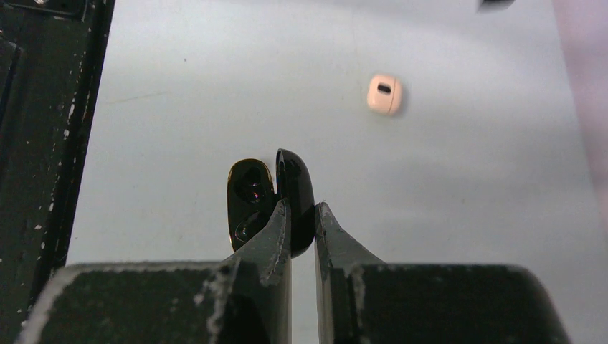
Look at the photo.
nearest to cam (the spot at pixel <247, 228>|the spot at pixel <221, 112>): The spot at pixel <247, 228>
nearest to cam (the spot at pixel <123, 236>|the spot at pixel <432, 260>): The spot at pixel <123, 236>
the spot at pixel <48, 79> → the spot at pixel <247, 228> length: 322 millimetres
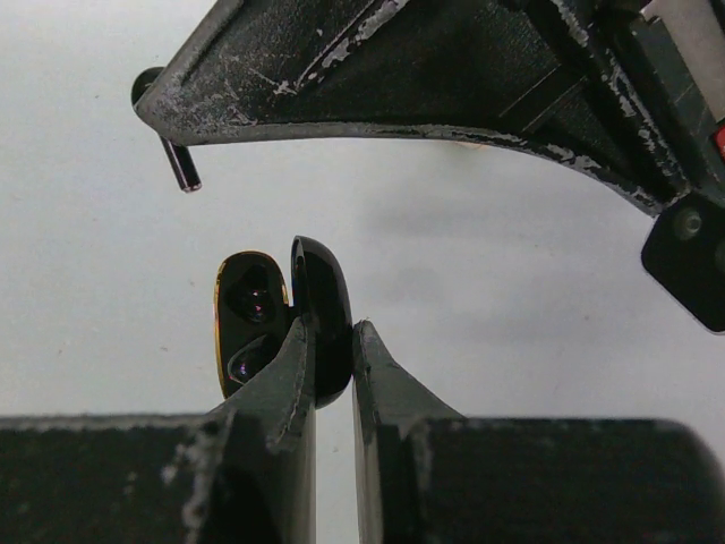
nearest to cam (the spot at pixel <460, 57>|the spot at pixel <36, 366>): The spot at pixel <460, 57>
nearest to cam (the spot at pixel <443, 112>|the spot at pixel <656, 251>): The spot at pixel <443, 112>
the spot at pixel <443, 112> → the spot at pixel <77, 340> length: 202 millimetres
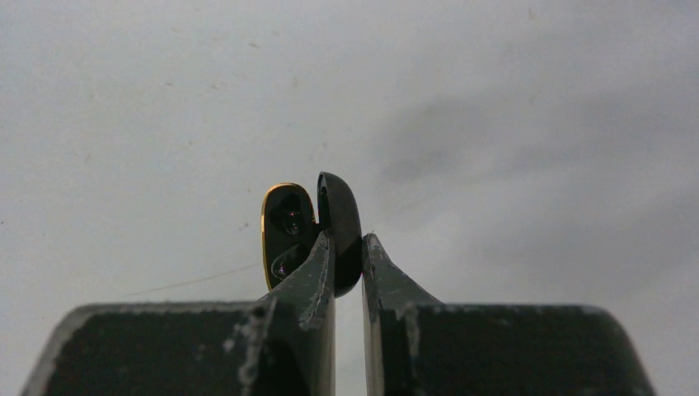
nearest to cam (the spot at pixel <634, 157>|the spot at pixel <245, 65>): The spot at pixel <245, 65>
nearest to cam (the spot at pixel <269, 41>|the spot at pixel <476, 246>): The spot at pixel <269, 41>
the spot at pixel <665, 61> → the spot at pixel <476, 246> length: 268 millimetres
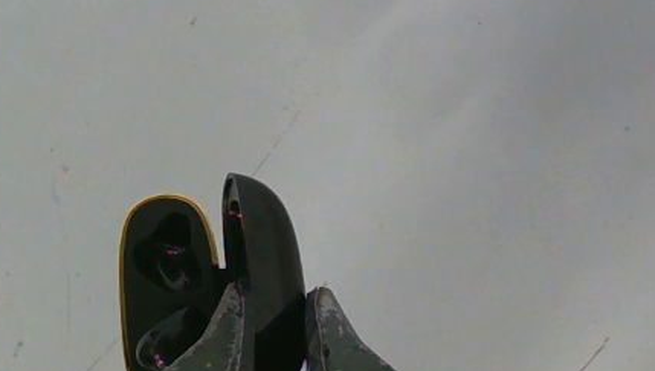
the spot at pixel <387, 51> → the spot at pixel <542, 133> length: 95 millimetres
